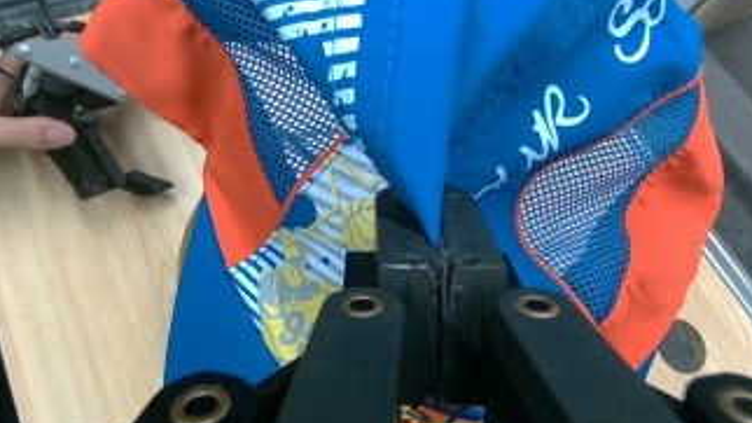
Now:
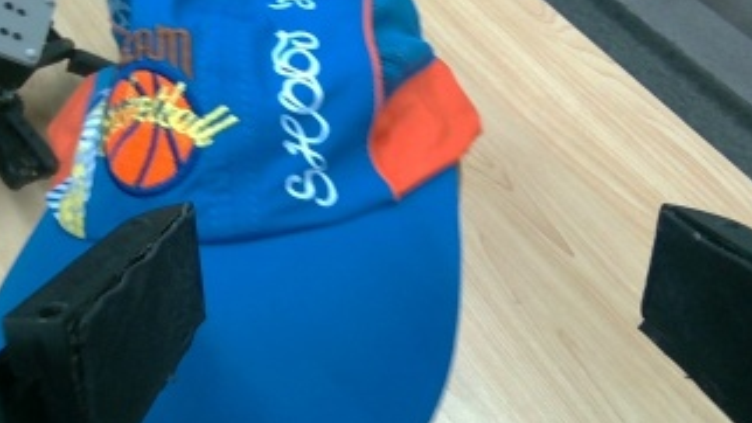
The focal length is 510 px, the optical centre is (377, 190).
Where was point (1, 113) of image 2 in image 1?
[82, 132]
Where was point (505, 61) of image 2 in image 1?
hidden
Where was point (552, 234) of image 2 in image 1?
hidden
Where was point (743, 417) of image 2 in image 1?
on the gripper
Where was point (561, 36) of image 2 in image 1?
hidden
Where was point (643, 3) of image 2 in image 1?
hidden
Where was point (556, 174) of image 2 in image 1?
hidden
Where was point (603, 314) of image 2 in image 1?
hidden
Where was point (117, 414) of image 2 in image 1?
on the gripper
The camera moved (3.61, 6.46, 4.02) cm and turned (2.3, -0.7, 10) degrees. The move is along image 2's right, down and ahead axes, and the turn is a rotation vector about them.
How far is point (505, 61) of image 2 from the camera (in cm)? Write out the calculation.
Same point in image 1: hidden, so can't triangulate
Estimated depth: about 49.0 cm
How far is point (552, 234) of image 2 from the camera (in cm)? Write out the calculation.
Same point in image 1: hidden, so can't triangulate
Estimated depth: about 41.0 cm
